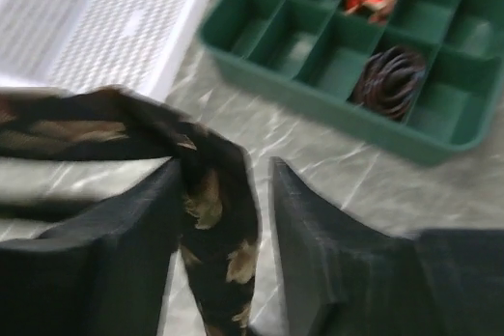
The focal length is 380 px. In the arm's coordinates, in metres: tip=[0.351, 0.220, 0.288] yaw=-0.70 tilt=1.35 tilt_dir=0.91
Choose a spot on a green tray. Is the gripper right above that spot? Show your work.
Green tray: pixel (280, 39)
Where the gripper would land: (227, 170)
Gap right in the picture: about 0.016 m
Gap up in the picture: about 0.263 m
Picture right, in the arm's axes = (cos(yaw), sin(yaw)) = (cos(-0.70), sin(-0.70)) = (0.765, -0.644)
Picture up, in the arm's axes = (-sin(yaw), cos(yaw)) = (0.644, 0.765)
Move = gap right * picture right + gap up * picture up = 0.016 * (0.765, -0.644) + 0.263 * (0.644, 0.765) = (0.182, 0.191) m
Goal = tip + move = (0.351, 0.220) + (0.182, 0.191) = (0.533, 0.411) m
Distance to move = sqrt(0.182^2 + 0.191^2) = 0.264 m
Lined up (within 0.02 m)? 0.264 >= 0.02, so no
